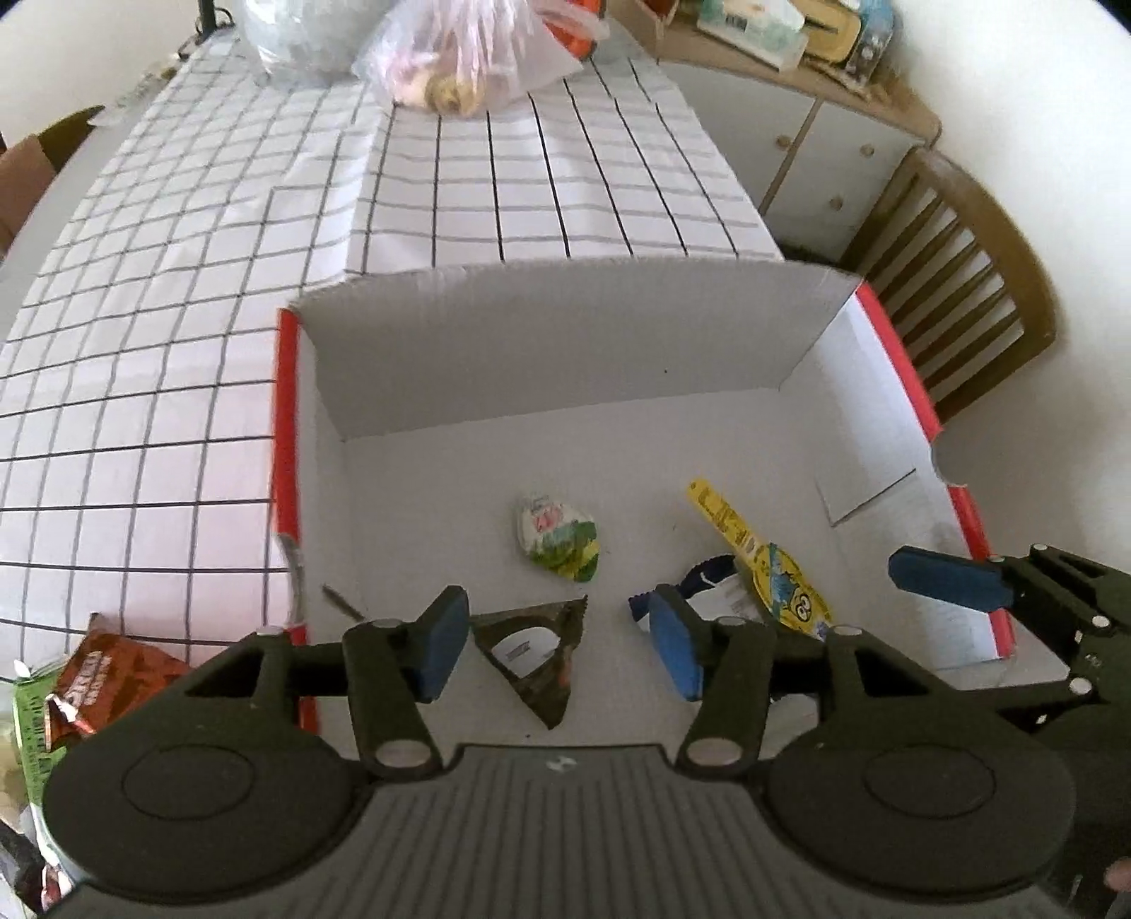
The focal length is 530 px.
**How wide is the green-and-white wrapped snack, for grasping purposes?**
0.042 m

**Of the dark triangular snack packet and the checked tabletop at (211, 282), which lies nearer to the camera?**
the dark triangular snack packet

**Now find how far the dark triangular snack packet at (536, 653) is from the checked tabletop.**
0.329 m

